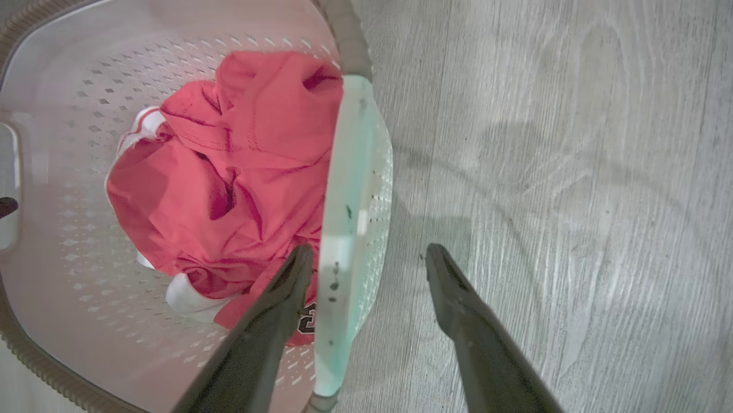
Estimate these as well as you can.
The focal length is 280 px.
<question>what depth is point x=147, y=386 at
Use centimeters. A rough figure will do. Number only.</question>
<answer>17</answer>
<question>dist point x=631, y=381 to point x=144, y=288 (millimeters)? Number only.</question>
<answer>402</answer>
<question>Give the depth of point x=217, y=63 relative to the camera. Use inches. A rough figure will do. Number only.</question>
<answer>8</answer>
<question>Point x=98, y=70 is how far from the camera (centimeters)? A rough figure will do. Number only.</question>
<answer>21</answer>
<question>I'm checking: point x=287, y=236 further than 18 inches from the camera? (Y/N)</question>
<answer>N</answer>
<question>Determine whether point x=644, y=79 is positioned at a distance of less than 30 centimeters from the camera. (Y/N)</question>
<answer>Y</answer>
